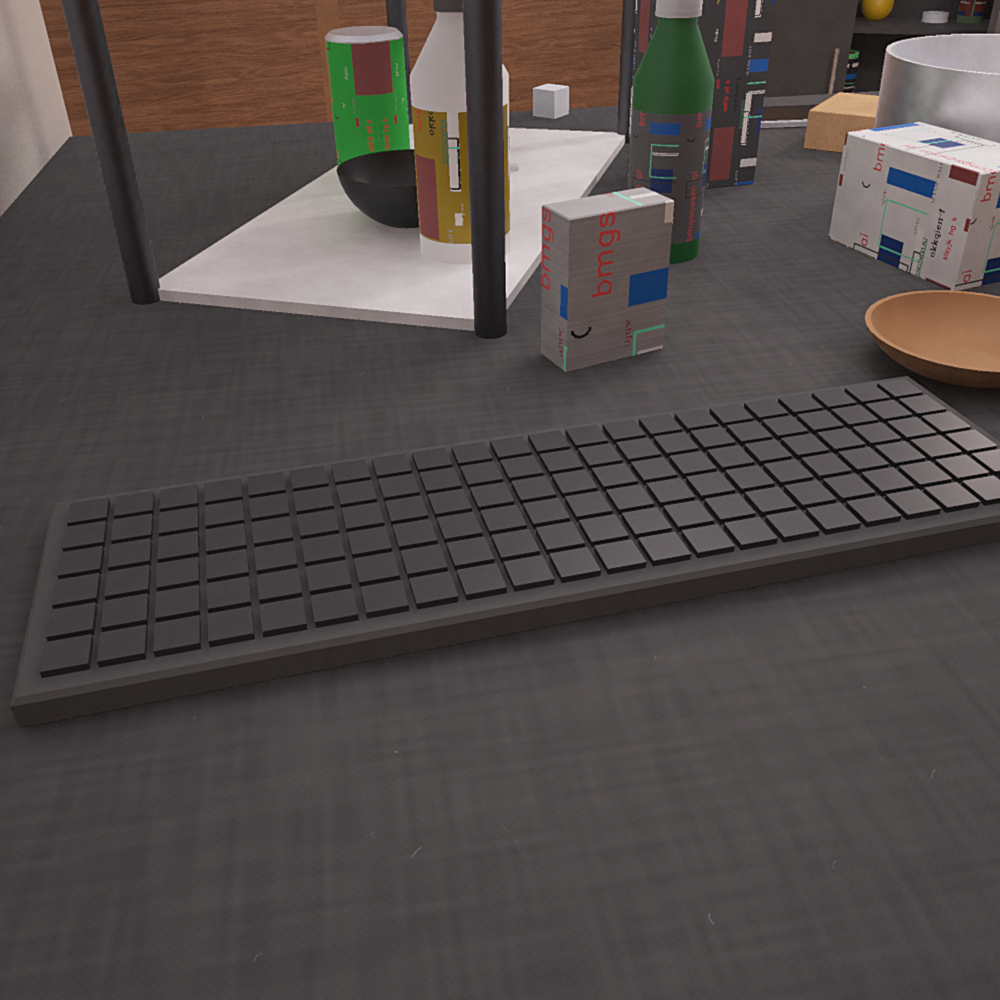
### Depth to the can near (367, 90), please. Tell me briefly.
The camera depth at the can near (367, 90) is 0.825 m.

### How far back from the lens is the bottle near (673, 121)? Use a full sentence.
The z-distance from the camera to the bottle near (673, 121) is 0.661 m.

### Say the depth of point (552, 476). Tell me briefly.
From the lens, point (552, 476) is about 0.442 m away.

### Between the bottle near (673, 121) and the box near (604, 277), what's the distance? Use a full sentence.
As the crow flies, the bottle near (673, 121) to the box near (604, 277) is 0.183 m.

### Going by depth from the camera, is point (888, 426) the nearer one relative to point (142, 876)?
no

### What's the z-distance of the box near (604, 277) from the camera? Use a full sentence.
The camera's distance to the box near (604, 277) comes out to 0.547 m.

### Give me the range from the camera to point (542, 569). Tell me briefly.
Point (542, 569) lies at roughly 0.384 m from the camera.

### What is the distance between the camera and point (405, 760)? Tell me briefly.
Point (405, 760) sits 0.326 m from the camera.

